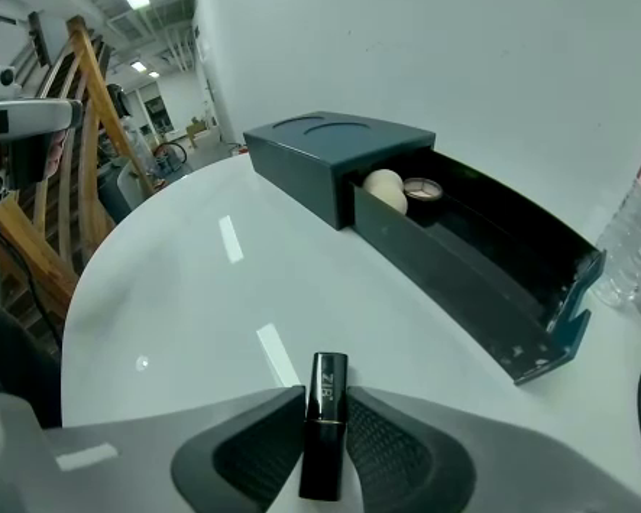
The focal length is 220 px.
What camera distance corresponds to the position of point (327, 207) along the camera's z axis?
0.709 ft

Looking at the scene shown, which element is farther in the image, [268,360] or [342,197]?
[342,197]

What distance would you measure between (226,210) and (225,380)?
229mm

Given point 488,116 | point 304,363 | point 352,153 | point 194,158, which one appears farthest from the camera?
point 194,158

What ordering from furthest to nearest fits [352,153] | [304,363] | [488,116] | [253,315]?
[488,116]
[352,153]
[253,315]
[304,363]

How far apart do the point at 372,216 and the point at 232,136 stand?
9.072ft

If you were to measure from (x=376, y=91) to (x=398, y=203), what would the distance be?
1.106ft

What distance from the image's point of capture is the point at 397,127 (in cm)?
24.8

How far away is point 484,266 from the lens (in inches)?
6.44

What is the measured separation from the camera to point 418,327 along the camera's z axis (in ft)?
0.454

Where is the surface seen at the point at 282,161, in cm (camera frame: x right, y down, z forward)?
(-4.5, -11.6, 25.5)

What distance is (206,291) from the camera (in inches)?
7.40

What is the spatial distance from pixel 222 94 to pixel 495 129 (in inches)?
100.49

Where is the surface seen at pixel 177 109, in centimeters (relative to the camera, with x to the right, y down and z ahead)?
(-298.6, -314.9, 373.1)

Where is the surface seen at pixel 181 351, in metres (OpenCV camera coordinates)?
(-0.110, 0.072, 0.146)

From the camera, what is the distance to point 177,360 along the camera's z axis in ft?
0.461

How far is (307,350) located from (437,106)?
0.376 meters

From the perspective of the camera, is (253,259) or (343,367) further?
(253,259)

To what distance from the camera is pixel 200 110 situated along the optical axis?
3.967m

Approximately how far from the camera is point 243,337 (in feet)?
0.492

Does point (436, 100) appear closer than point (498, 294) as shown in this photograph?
No

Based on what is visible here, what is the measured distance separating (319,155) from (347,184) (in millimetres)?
40

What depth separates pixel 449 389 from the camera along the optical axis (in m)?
0.106
